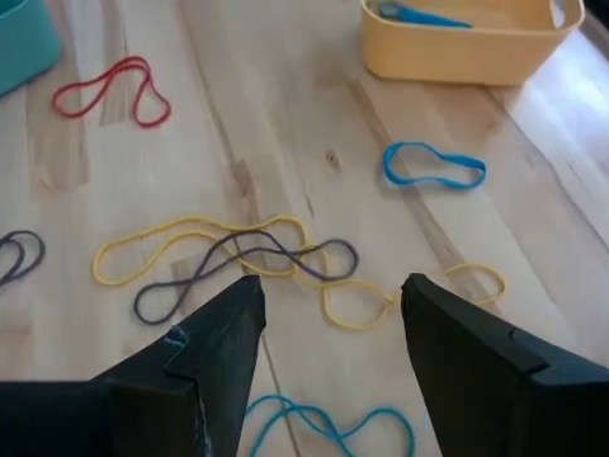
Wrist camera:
Between the spot at pixel <527, 22> and the spot at pixel <333, 306>, the one that lies farther from the camera is the spot at pixel <527, 22>.
The depth at the spot at pixel <229, 166> is 29.9 cm.
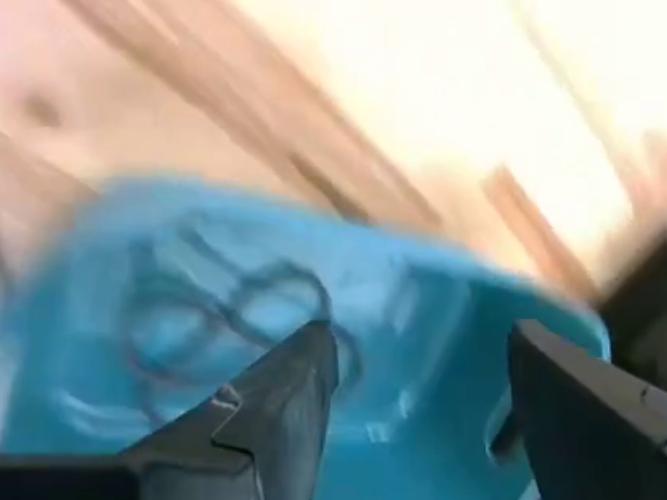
Between the spot at pixel <310, 415> and the spot at pixel <161, 308>, the one that lies farther from the camera is the spot at pixel <161, 308>.
The depth at the spot at pixel <125, 223> is 14.6 cm.
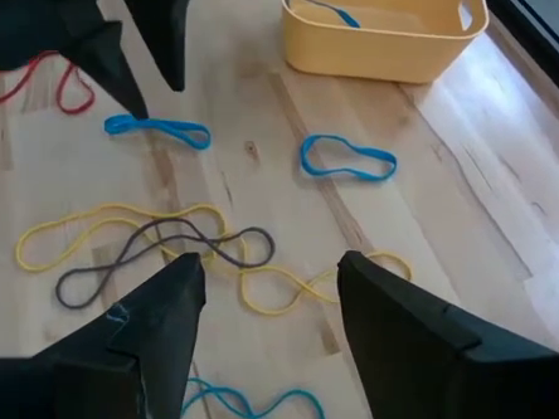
Between the spot at pixel <380, 113> and the spot at pixel <137, 103>, the one that lies farther from the camera is the spot at pixel <380, 113>.
The depth at the spot at pixel <436, 385> is 6.8 cm.
